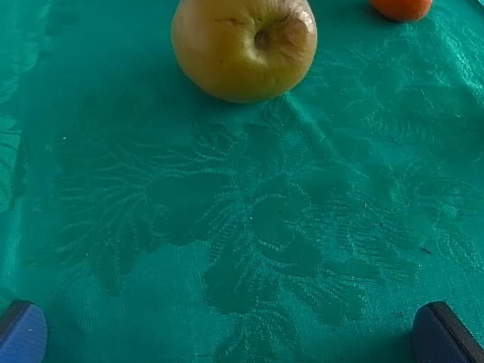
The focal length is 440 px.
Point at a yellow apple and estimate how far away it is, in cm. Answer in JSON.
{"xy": [242, 30], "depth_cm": 13.1}
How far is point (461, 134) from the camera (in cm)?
15.4
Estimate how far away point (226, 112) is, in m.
0.160
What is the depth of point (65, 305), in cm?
11.6
